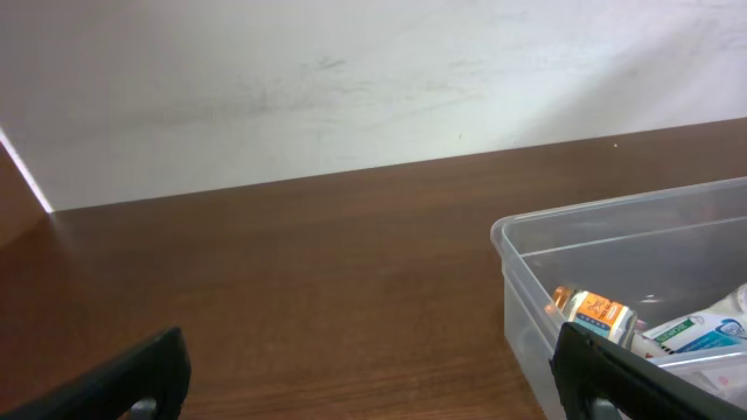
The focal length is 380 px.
Ignoring sideways offset, the small bottle at (587, 308) is ahead of the fingertips along the tool axis by 13 cm.
I need to move sideways to line up with the small bottle at (587, 308), and the move is 15 cm to the right.
